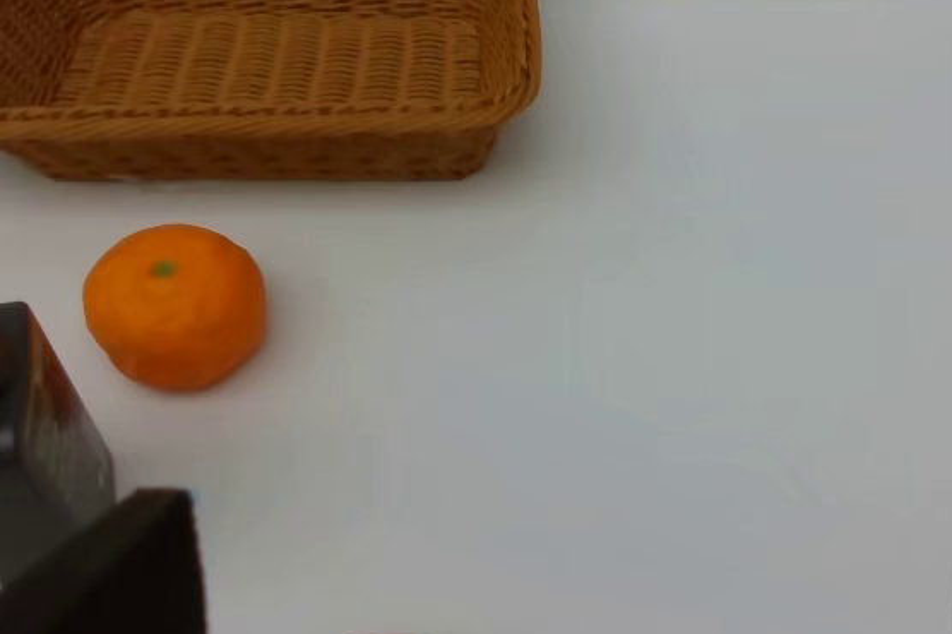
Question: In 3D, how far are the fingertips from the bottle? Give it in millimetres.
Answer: 292 mm

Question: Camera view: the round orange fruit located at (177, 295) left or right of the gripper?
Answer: Left

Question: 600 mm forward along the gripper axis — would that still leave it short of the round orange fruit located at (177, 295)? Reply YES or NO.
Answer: NO

